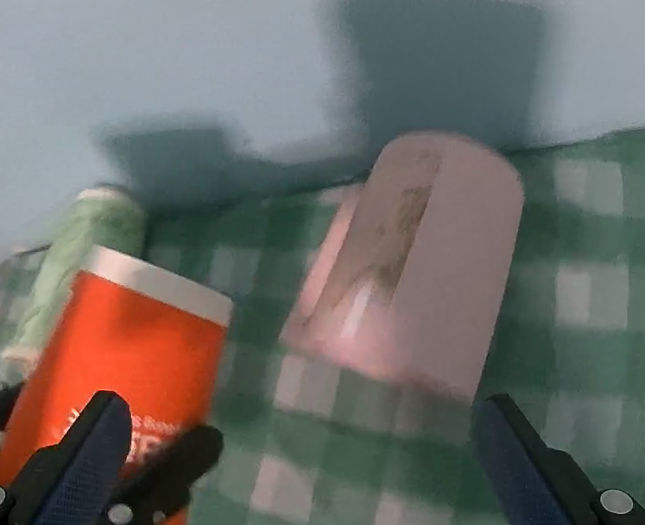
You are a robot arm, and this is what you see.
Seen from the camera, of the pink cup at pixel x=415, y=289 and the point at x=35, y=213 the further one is the point at x=35, y=213.
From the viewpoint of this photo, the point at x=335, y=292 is 0.182 m away.
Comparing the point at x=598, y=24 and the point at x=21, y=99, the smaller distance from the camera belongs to the point at x=598, y=24.
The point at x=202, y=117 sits 0.246 m from the camera.
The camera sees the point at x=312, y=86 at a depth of 0.218 m.
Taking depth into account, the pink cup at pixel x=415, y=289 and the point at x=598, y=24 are 0.129 m apart.
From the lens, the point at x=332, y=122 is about 0.242 m away.
